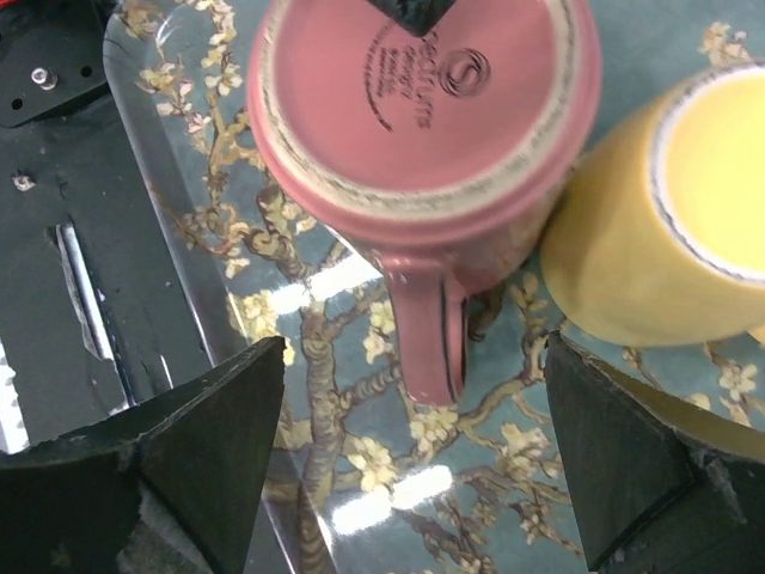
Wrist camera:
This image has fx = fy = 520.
Would the fingertips overshoot the level of the pink mug seen at [420, 132] were the gripper moved 0.9 cm forward along its axis? (yes/no)
No.

camera-relative depth of the teal blossom-patterned tray seen at [412, 489] versus the pink mug seen at [420, 132]: closer or farther?
farther

To head to the pink mug seen at [420, 132], should the teal blossom-patterned tray seen at [412, 489] move down or up in the image?
up

